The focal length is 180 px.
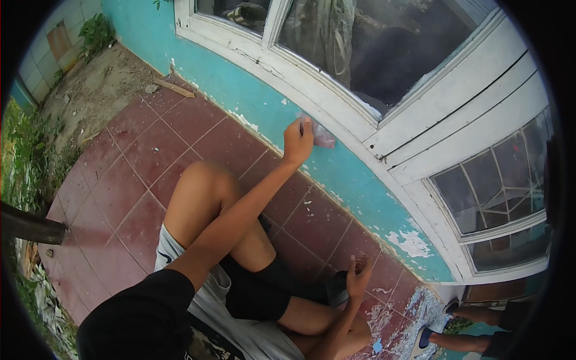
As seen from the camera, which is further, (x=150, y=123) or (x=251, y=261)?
(x=150, y=123)

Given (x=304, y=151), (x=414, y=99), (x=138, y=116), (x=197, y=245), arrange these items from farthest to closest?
(x=138, y=116), (x=304, y=151), (x=197, y=245), (x=414, y=99)

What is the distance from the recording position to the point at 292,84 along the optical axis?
1.229 ft

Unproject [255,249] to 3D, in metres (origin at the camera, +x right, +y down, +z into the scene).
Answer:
(-0.049, 0.148, 0.385)

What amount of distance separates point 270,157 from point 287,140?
8.96 inches

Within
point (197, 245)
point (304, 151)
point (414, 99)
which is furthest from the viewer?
point (304, 151)

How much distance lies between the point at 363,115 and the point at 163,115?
668 millimetres

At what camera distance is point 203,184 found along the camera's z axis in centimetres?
33.7

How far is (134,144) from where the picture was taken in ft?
1.68

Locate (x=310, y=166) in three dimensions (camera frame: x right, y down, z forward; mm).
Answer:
(104, -49, 570)

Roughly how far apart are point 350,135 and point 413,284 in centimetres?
83.8

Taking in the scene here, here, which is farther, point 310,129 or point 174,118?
point 174,118

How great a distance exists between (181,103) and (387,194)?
76.8cm

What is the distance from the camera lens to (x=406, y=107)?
0.796ft

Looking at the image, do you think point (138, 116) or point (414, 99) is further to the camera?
point (138, 116)

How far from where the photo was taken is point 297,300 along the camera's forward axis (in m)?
0.40

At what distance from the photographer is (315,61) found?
341 millimetres

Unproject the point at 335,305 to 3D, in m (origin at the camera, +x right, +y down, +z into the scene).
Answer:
(0.167, 0.357, 0.427)

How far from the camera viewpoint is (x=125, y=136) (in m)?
0.51

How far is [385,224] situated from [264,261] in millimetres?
413

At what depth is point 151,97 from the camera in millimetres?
575

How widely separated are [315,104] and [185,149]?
0.43 meters

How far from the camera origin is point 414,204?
0.38m
